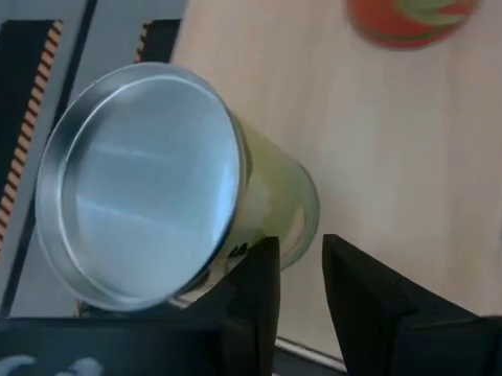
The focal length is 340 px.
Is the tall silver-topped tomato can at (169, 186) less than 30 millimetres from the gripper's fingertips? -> no
